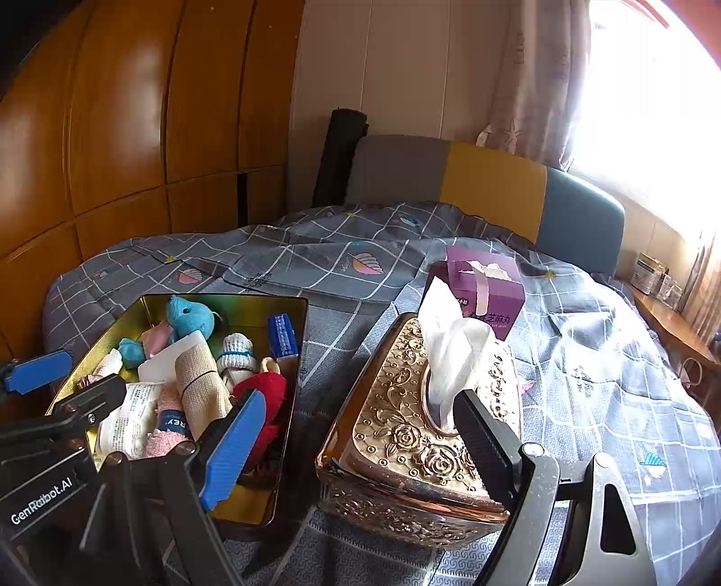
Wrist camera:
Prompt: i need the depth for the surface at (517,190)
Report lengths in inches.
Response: About 31.2 in.

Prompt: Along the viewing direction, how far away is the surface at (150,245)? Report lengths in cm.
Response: About 65.5 cm.

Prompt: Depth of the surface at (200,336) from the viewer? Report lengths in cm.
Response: About 28.5 cm.

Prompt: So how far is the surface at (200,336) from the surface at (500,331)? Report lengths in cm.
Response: About 35.3 cm.

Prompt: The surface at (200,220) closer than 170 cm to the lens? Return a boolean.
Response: True

